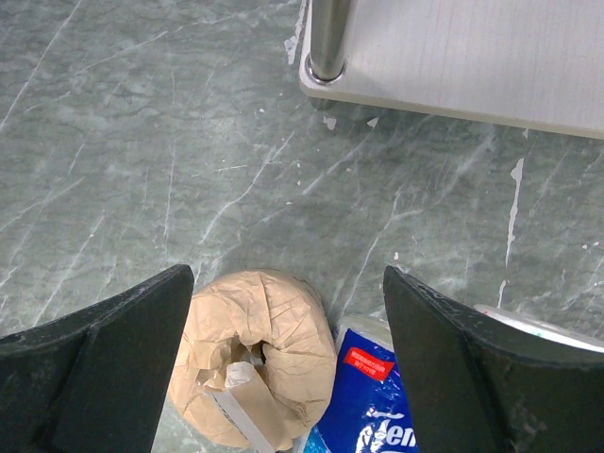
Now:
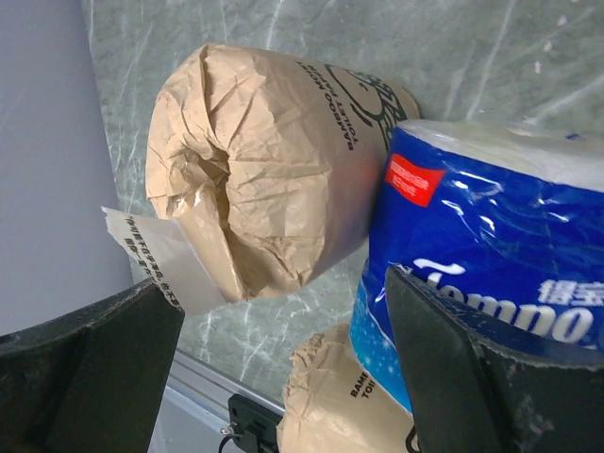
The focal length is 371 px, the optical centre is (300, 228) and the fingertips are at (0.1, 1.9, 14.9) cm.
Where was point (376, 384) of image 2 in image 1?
out of view
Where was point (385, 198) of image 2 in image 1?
[345, 373]
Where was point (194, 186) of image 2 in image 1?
[223, 361]
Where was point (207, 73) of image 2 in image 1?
[267, 294]
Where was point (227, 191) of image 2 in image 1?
[276, 371]
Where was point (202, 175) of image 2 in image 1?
[228, 352]
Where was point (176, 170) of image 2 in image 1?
[218, 350]
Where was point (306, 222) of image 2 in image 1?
[324, 391]
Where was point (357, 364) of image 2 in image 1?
out of view
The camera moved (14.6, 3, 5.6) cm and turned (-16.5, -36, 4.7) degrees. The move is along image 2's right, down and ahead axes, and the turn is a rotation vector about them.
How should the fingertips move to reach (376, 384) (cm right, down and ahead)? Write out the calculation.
Same point in image 1: out of view, so can't triangulate
Estimated depth ≈ 19.5 cm
Right of the camera = (x − centre x) × depth ÷ focal length = (376 − 300) × 19.5 ÷ 371 = 4.0 cm
Down from the camera = (y − centre y) × depth ÷ focal length = (384 − 228) × 19.5 ÷ 371 = 8.2 cm
From the fingertips = (right, down, depth) − fingertips = (4.0, 8.2, 19.5) − (0.1, 1.9, 14.9) = (3.9, 6.3, 4.6) cm
Would closing now pinch that exact spot? no
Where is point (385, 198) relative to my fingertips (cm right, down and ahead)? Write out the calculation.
Same point in image 1: (345, 373)
Lens distortion: small
Without the rotation = (345, 373) rotated by (16.5, 36, -4.7) degrees = (641, 268)
Parallax in x = 641 − 385 = 256 px
Pixels from centre = 641 − 300 = 341 px
Depth = (focal length × move right − pixels from centre × move ahead) ÷ parallax = (371 × 14.6 − 341 × 5.6) ÷ 256 = (5416.6 − 1909.6) ÷ 256 = 3507 ÷ 256 = 13.7 cm
Right of the camera = (x − centre x) × depth ÷ focal length = (385 − 300) × 13.7 ÷ 371 = 3.1 cm
Down from the camera = (y − centre y) × depth ÷ focal length = (198 − 228) × 13.7 ÷ 371 = -1.1 cm
From the fingertips = (right, down, depth) − fingertips = (3.1, -1.1, 13.7) − (0.1, 1.9, 14.9) = (3.0, -3.0, -1.2) cm
Would closing now pinch that exact spot? no
